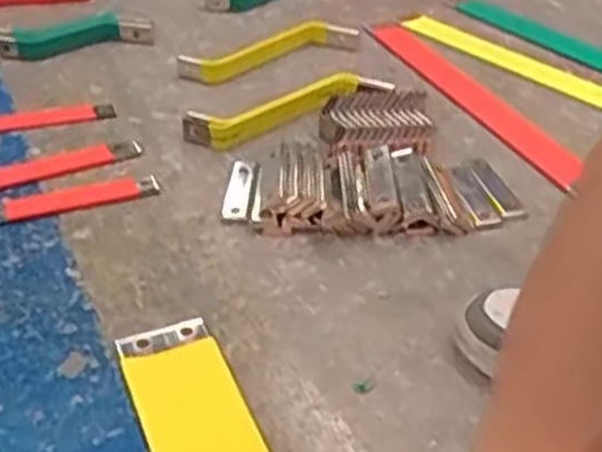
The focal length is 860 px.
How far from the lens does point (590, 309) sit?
1.187ft

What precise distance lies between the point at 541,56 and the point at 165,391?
802 millimetres

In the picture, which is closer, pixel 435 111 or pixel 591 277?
pixel 591 277

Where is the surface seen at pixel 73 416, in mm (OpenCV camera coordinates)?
(-175, 147, 665)

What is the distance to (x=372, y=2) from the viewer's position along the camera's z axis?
136.7 centimetres

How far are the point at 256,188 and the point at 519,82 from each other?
1.399 ft

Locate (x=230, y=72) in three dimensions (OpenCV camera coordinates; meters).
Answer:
(-0.092, -0.201, 1.133)

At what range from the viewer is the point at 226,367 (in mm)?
711

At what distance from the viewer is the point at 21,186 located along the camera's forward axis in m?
0.925

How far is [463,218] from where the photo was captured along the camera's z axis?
0.865 m

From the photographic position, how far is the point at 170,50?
3.991ft

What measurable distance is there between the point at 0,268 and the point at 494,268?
1.523 ft

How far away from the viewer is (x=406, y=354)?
2.367 ft

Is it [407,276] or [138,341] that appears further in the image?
[407,276]

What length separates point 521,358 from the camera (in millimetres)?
377

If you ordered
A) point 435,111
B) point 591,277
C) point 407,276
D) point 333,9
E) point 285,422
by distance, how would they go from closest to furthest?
point 591,277
point 285,422
point 407,276
point 435,111
point 333,9

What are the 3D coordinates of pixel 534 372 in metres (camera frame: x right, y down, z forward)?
(0.101, 0.063, 0.373)

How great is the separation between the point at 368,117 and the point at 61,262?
39.0 centimetres

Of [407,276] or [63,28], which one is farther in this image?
[63,28]

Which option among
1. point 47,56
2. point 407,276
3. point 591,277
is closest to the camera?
point 591,277

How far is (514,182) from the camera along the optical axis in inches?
37.03

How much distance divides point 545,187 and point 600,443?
0.595 m

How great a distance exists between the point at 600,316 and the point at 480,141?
2.189 feet
